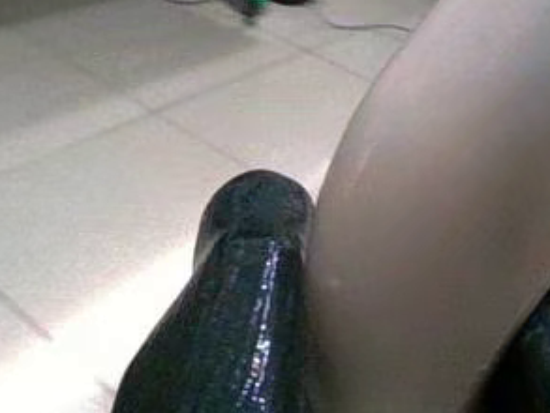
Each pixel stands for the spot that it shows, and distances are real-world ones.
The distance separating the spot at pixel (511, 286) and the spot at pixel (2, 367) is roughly 0.986 m.
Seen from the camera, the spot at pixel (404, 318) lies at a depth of 0.065 m.
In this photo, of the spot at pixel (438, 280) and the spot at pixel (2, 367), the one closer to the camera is the spot at pixel (438, 280).
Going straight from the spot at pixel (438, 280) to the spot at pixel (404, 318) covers 0.005 m.
